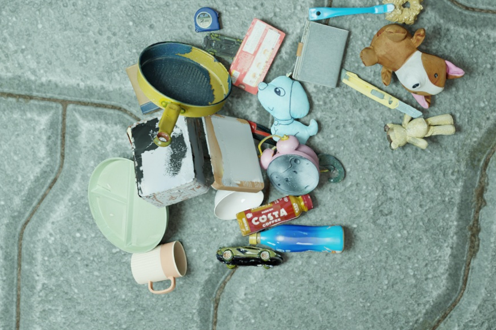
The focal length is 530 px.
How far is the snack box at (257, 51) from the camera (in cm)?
116.9
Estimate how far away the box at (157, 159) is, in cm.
119.8
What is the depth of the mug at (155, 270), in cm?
122.6
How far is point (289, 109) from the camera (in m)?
1.156
